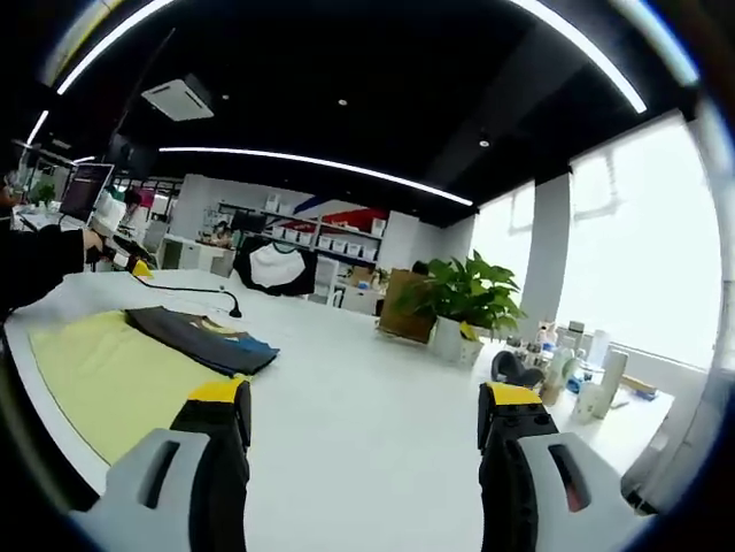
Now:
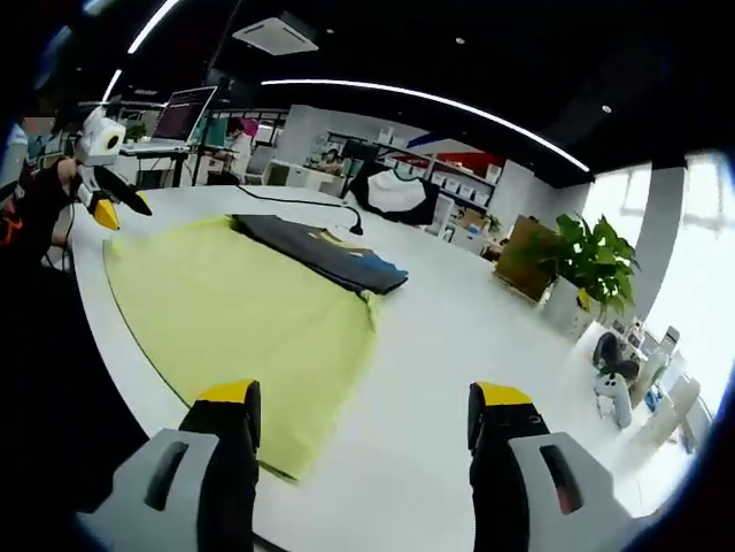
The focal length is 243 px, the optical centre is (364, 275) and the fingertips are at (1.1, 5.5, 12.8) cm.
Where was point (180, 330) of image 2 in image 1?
[100, 419]
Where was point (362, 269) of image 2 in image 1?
[235, 353]
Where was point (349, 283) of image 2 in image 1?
[223, 368]
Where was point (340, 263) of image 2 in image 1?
[216, 350]
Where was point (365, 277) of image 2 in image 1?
[237, 361]
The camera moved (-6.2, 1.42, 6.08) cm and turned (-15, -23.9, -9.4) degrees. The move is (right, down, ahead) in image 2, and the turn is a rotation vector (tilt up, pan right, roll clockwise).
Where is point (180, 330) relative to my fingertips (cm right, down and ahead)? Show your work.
In image 1: (100, 419)
Lens distortion: too large to triangulate
Depth ≈ 15.6 cm
Right of the camera ≈ -15.4 cm
Down from the camera ≈ 4.6 cm
From the fingertips = (right, down, depth) − fingertips = (-15.4, 4.6, 15.6) − (1.1, 5.5, 12.8) = (-16.5, -0.9, 2.8) cm
Between the fingers? no
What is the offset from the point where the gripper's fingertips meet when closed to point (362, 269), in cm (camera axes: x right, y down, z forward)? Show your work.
In image 1: (235, 353)
Lens distortion: too large to triangulate
Depth ≈ 38.7 cm
Right of the camera = (x − centre x) × depth / focal length = (362 − 364) × 38.7 / 243 = -0.3 cm
Down from the camera = (y − centre y) × depth / focal length = (269 − 275) × 38.7 / 243 = -1.0 cm
From the fingertips = (right, down, depth) − fingertips = (-0.3, -1.0, 38.7) − (1.1, 5.5, 12.8) = (-1.4, -6.5, 25.9) cm
Between the fingers? no
